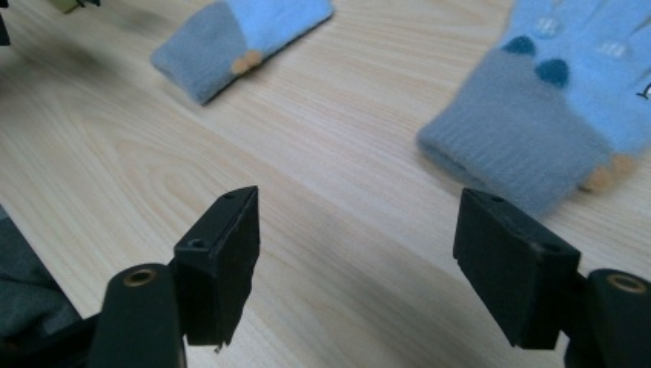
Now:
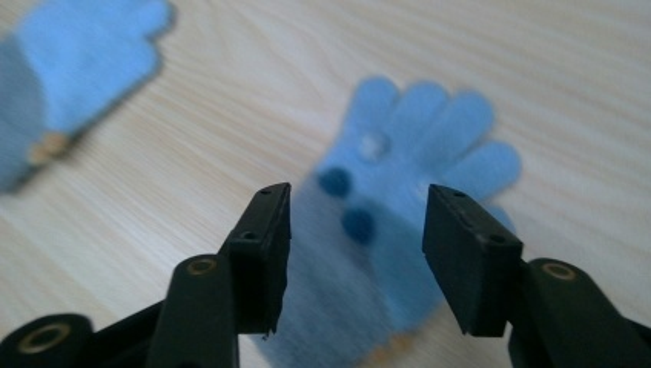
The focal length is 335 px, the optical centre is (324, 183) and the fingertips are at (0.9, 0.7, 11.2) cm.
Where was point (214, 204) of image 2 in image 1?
[391, 94]
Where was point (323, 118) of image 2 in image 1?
[485, 29]
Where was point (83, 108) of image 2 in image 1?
[275, 36]
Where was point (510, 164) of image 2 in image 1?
out of view
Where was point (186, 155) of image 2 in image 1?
[361, 65]
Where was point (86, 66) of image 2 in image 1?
[276, 13]
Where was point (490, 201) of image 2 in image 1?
out of view
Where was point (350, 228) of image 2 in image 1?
[545, 74]
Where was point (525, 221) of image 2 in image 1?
out of view
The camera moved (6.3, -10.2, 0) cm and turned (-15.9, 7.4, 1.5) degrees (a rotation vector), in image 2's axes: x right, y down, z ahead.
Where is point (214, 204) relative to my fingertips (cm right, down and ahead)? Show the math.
Match in image 1: (391, 94)
Lens distortion: small
With the camera's turn undone = (391, 94) rotated by (15.9, -7.4, -1.5) degrees = (348, -15)
Parallax in y = -15 - 204 = -219 px
Pixels from centre = -15 - 183 = -198 px
Depth = (focal length * move down - pixels from centre * move ahead) / parallax = (335 * (-10.2) - (-198) * 0) / (-219) = (-3417 - 0) / (-219) = -3417 / (-219) = 15.6 cm
Right of the camera = (x - centre x) * depth / focal length = (214 - 324) * 15.6 / 335 = -5.1 cm
Down from the camera = (y - centre y) * depth / focal length = (204 - 183) * 15.6 / 335 = 1.0 cm
Offset = (right, down, depth) - fingertips = (-5.1, 1.0, 15.6) - (0.9, 0.7, 11.2) = (-6.0, 0.3, 4.4) cm
Between the fingers? no
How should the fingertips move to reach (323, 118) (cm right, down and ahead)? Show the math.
Match in image 1: (485, 29)
Lens distortion: small
With the camera's turn undone = (485, 29) rotated by (15.9, -7.4, -1.5) degrees = (453, -95)
Parallax in y = -95 - 118 = -213 px
Pixels from centre = -95 - 183 = -278 px
Depth = (focal length * move down - pixels from centre * move ahead) / parallax = (335 * (-10.2) - (-278) * 0) / (-213) = (-3417 - 0) / (-213) = -3417 / (-213) = 16.0 cm
Right of the camera = (x - centre x) * depth / focal length = (323 - 324) * 16.0 / 335 = 0.0 cm
Down from the camera = (y - centre y) * depth / focal length = (118 - 183) * 16.0 / 335 = -3.1 cm
Offset = (right, down, depth) - fingertips = (0.0, -3.1, 16.0) - (0.9, 0.7, 11.2) = (-0.9, -3.8, 4.8) cm
Between the fingers? no
